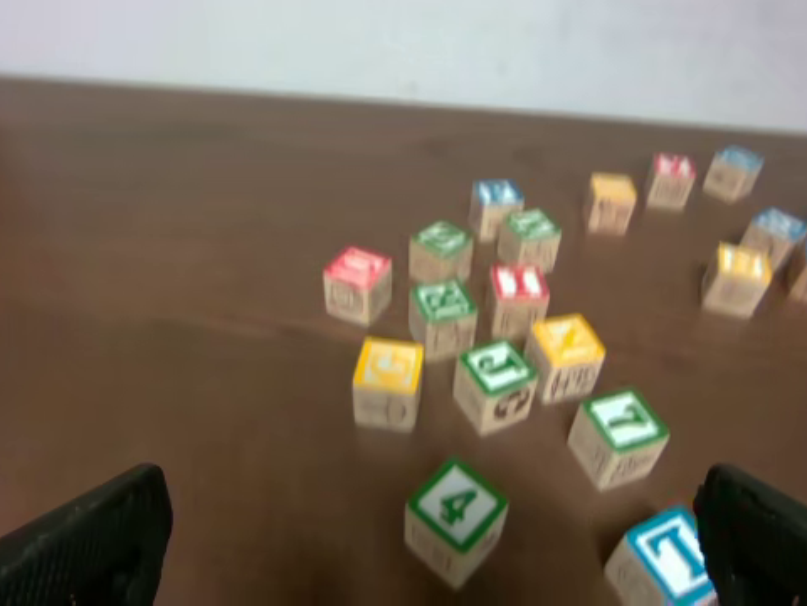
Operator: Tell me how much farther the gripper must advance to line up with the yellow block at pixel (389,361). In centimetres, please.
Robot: 15.3 cm
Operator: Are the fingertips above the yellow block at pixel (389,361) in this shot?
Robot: no
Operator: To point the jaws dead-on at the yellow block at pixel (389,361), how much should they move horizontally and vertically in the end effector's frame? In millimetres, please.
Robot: 19 mm left, 68 mm down
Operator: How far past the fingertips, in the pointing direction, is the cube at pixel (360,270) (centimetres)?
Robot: 21.9 cm
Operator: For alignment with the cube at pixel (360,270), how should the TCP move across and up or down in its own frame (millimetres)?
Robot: 39 mm left, 48 mm down
